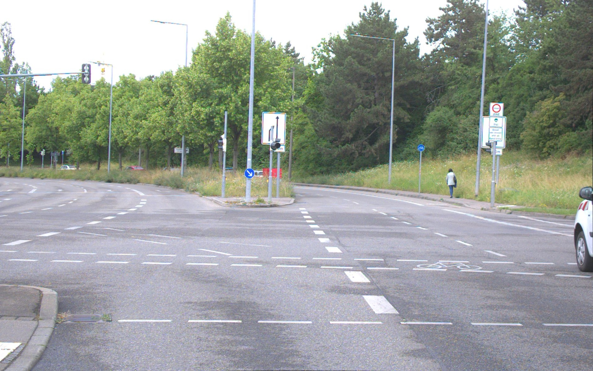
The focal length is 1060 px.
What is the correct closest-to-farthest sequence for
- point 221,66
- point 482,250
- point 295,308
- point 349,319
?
1. point 349,319
2. point 295,308
3. point 482,250
4. point 221,66

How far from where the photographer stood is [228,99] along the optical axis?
202 feet

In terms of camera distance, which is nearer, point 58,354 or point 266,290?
point 58,354

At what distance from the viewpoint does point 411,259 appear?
718 inches

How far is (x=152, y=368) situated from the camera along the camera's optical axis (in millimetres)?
7992

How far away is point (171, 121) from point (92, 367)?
2783 inches

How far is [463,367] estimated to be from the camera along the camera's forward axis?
8105 mm

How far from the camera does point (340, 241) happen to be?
74.6 ft

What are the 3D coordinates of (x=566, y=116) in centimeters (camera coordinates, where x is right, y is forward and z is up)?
(1835, 7131, 439)

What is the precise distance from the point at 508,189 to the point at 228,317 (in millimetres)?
42793

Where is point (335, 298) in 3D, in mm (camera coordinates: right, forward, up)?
(481, 12351, -1350)

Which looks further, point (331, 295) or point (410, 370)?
point (331, 295)

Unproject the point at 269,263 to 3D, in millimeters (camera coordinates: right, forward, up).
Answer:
(-399, 16808, -1291)

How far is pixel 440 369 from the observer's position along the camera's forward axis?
26.6ft

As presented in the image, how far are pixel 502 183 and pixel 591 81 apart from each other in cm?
1815

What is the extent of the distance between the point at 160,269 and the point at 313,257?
358 centimetres

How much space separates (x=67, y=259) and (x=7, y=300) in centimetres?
623

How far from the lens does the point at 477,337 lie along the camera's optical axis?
959 cm

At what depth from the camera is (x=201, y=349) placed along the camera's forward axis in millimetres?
8729

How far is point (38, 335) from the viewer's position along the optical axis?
923 cm

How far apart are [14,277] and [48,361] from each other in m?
6.09

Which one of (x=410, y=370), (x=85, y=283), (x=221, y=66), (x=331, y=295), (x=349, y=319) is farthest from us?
(x=221, y=66)

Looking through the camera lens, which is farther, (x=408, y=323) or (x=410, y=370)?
(x=408, y=323)
